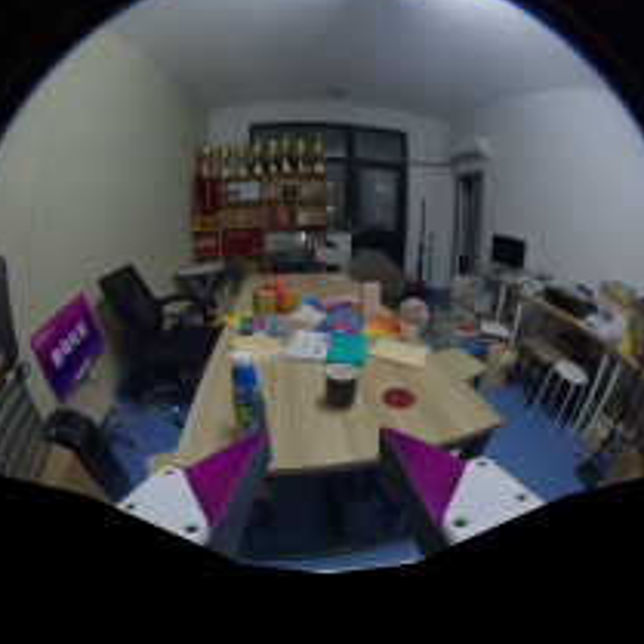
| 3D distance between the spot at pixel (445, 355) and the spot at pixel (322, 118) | 3.6 meters |
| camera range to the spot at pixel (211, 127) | 2.9 meters |
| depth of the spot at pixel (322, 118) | 3.1 meters |
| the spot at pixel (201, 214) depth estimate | 3.2 meters |
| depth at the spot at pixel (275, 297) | 1.3 meters |
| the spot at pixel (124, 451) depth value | 1.1 meters |
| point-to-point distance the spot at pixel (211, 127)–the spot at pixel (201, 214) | 1.4 meters |
